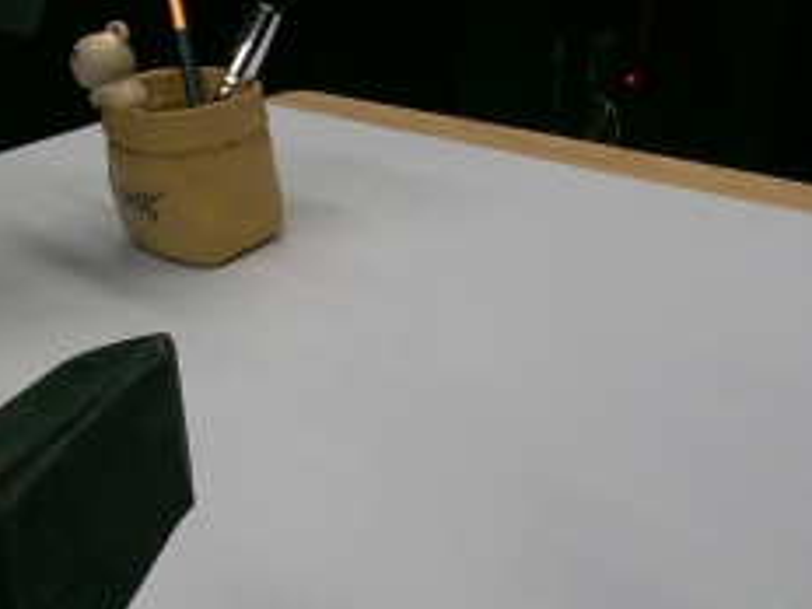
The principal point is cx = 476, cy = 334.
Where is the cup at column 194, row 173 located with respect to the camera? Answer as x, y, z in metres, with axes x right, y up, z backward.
(-0.127, 0.073, -0.342)

